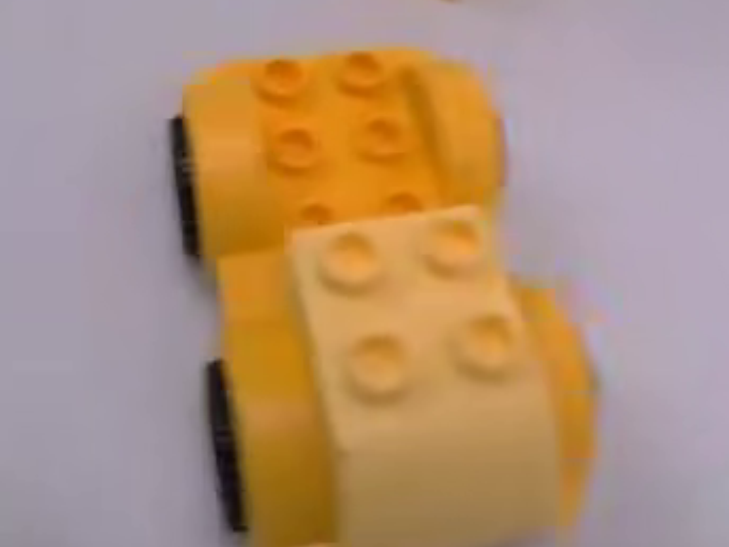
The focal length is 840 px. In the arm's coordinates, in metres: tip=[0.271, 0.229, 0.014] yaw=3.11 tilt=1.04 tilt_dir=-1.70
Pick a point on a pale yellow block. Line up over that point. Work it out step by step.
Pale yellow block: pixel (427, 386)
Where the gripper would land: (338, 500)
Error right in the image ≈ 0.012 m
Error up in the image ≈ 0.014 m
Image right, in the arm's axes = (cos(yaw), sin(yaw)) = (cos(3.11), sin(3.11)) = (-1.000, 0.032)
Image up, in the arm's axes = (-sin(yaw), cos(yaw)) = (-0.032, -1.000)
Move = error right * image right + error up * image up = 0.012 * (-1.000, 0.032) + 0.014 * (-0.032, -1.000) = (-0.012, -0.014) m
New position = tip + move = (0.271, 0.229) + (-0.012, -0.014) = (0.259, 0.215) m
Distance to move = sqrt((-0.012)^2 + (-0.014)^2) = 0.018 m
Lined up before the move (within 0.02 m)? 0.018 < 0.02, so yes
